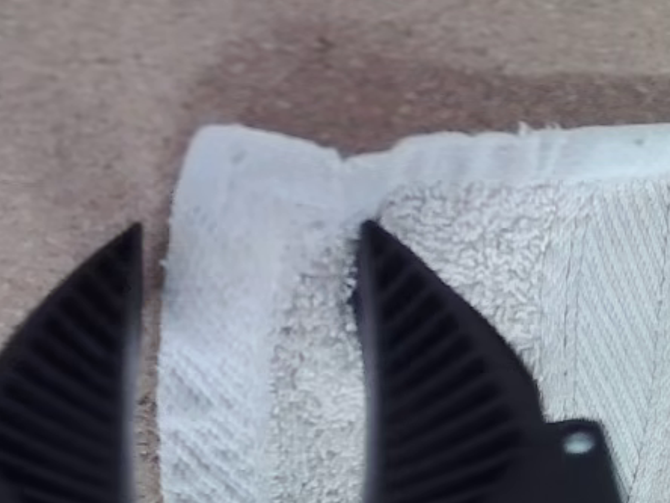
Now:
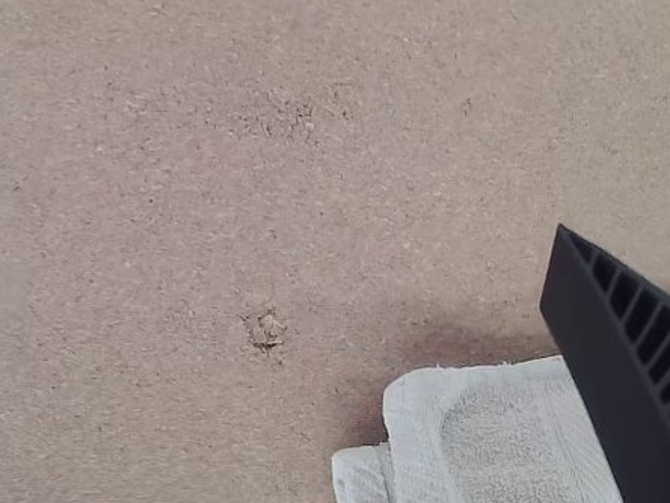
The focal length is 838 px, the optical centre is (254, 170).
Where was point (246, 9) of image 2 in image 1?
[22, 211]
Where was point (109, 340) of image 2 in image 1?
out of view
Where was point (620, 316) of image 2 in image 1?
on the gripper
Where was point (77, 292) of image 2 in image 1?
out of view
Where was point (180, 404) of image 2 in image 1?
out of view
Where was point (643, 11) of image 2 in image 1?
out of view
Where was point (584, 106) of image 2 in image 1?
out of view
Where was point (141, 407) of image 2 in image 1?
out of view
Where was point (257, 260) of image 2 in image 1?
out of view
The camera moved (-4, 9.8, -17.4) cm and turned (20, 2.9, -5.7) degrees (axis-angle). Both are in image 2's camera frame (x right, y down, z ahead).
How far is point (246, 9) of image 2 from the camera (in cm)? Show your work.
In image 1: (22, 211)
Lens distortion: too large to triangulate
Depth ≈ 28.3 cm
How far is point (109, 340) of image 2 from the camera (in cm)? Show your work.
In image 1: out of view, so can't triangulate
Depth ≈ 26.8 cm
